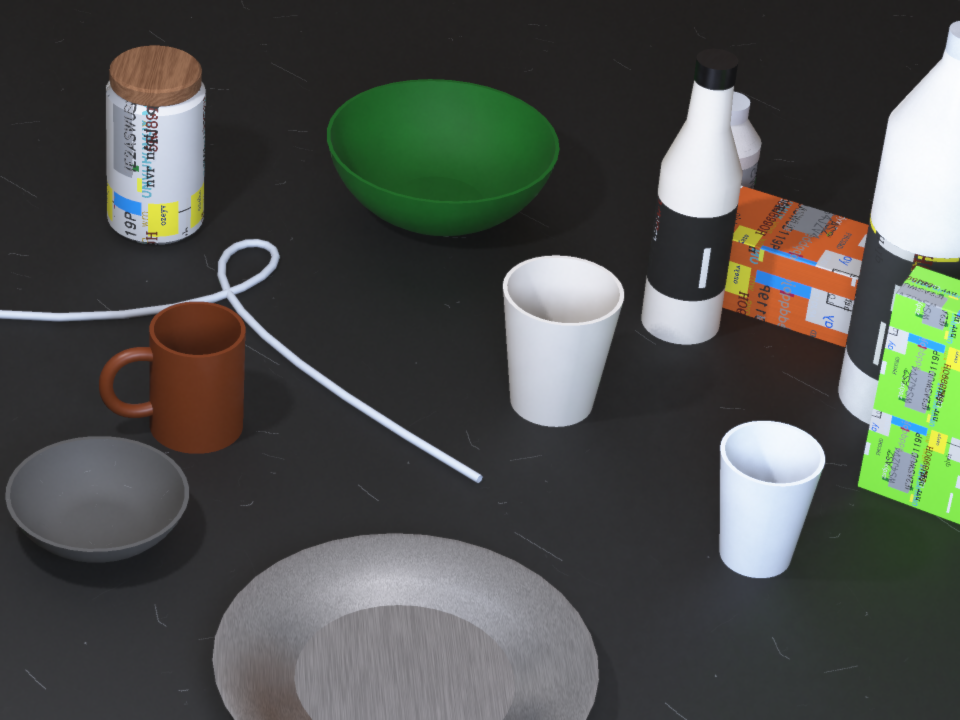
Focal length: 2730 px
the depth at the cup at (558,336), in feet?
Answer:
6.3 feet.
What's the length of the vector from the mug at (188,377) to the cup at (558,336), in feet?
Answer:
0.8 feet.
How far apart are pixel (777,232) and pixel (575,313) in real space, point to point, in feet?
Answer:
0.6 feet.
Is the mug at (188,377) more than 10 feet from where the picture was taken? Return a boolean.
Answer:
False
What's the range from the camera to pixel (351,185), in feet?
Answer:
7.0 feet.
